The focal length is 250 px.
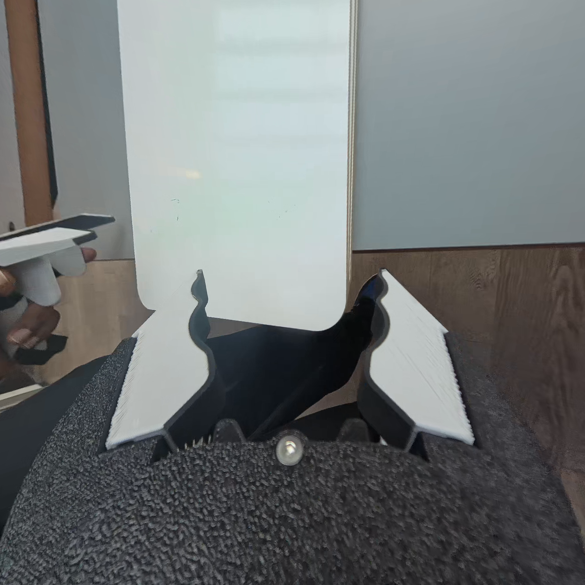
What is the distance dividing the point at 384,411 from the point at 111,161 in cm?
36.7

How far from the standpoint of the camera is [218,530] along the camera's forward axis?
4.1 centimetres

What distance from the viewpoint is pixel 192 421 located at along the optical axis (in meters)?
0.065

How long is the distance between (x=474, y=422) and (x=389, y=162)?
4.98 inches

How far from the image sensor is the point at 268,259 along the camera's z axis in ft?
0.585

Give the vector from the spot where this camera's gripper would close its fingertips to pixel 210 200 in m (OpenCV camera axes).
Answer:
(-0.069, -0.063, 0.054)

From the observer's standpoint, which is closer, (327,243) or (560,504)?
(560,504)

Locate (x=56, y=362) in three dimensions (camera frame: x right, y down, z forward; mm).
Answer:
(-2534, 750, 2632)

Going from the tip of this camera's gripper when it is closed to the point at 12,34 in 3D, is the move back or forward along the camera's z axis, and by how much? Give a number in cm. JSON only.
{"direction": "forward", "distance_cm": 18.2}

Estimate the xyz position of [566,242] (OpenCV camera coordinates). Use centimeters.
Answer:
(11.4, -2.1, 10.2)

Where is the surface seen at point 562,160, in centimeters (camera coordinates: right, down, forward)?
(11.0, -5.4, 10.0)

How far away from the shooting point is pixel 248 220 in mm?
187

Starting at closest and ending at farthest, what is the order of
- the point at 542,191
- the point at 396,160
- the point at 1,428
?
the point at 542,191 < the point at 396,160 < the point at 1,428

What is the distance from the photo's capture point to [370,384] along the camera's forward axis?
7.0 centimetres

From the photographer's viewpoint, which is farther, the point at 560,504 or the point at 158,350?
the point at 158,350

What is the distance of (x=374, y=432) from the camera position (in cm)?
7.3

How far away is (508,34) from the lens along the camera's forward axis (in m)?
0.105

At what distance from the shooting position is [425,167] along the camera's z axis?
12.5cm

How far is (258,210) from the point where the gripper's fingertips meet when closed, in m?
0.060

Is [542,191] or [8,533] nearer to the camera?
[8,533]

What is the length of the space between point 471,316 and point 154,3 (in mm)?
876

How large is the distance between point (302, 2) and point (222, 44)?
6.8 centimetres

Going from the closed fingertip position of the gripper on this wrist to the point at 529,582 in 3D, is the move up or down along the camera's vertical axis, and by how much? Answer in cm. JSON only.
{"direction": "down", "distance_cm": 5.8}

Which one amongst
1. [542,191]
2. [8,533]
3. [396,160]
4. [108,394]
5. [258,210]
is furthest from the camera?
[258,210]

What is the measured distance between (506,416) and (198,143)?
0.826 feet

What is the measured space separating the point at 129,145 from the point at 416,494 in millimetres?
349

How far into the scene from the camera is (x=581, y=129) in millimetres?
97
